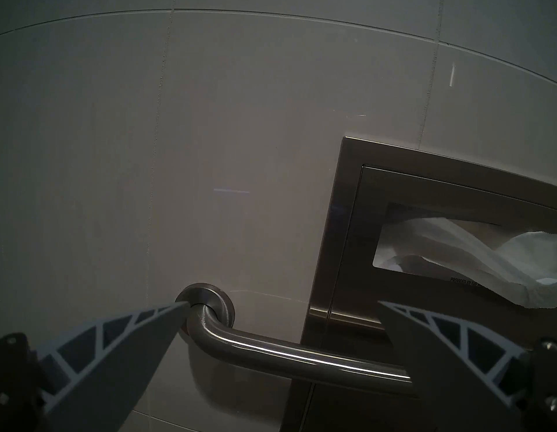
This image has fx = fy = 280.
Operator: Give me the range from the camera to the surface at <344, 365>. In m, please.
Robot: around 0.284 metres
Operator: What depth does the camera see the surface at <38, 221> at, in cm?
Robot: around 37.8 centimetres
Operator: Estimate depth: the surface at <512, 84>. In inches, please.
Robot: around 10.5 inches
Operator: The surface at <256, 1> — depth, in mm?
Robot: around 291 millimetres
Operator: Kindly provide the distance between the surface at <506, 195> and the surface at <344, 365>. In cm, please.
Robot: around 25.9 centimetres
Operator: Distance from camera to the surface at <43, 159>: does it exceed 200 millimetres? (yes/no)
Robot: yes
